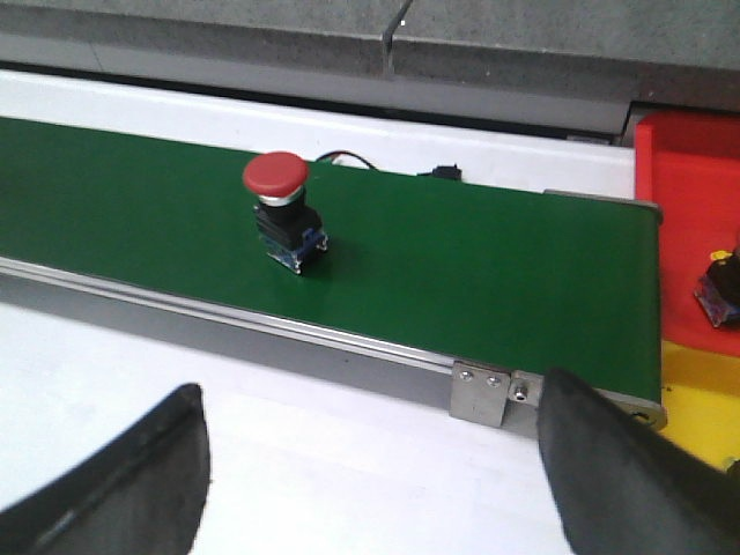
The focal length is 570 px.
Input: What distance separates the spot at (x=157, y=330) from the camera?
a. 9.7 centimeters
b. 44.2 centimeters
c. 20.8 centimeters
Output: b. 44.2 centimeters
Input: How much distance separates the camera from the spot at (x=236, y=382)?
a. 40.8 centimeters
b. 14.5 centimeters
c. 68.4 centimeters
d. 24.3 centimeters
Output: a. 40.8 centimeters
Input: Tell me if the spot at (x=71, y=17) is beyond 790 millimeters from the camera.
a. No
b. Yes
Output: a. No
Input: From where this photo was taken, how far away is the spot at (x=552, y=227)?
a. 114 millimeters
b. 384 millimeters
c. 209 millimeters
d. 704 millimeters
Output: b. 384 millimeters
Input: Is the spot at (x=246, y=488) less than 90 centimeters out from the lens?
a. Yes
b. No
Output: a. Yes
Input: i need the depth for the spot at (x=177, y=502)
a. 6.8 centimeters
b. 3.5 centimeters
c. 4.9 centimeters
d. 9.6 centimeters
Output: d. 9.6 centimeters
